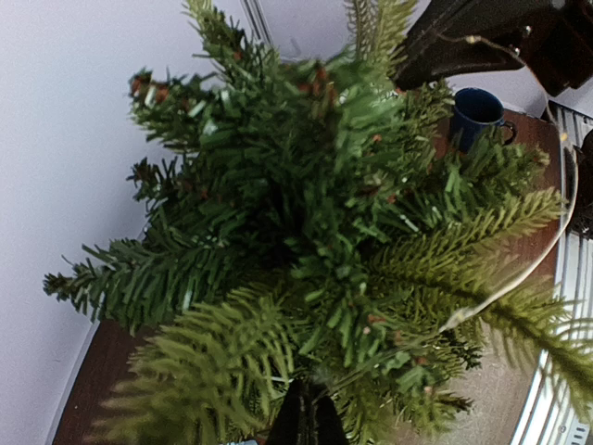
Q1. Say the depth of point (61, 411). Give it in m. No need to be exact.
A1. 0.43 m

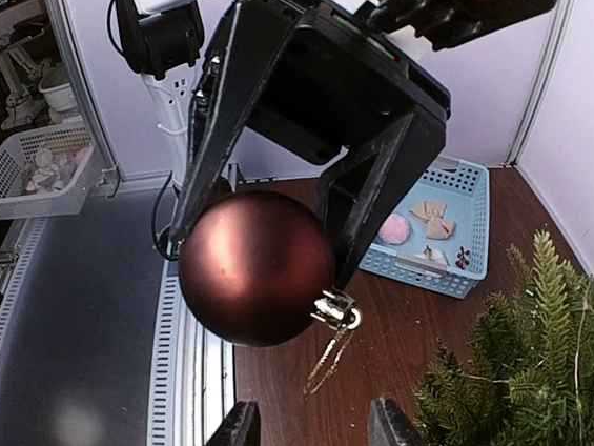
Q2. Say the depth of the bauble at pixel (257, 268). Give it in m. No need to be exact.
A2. 0.09 m

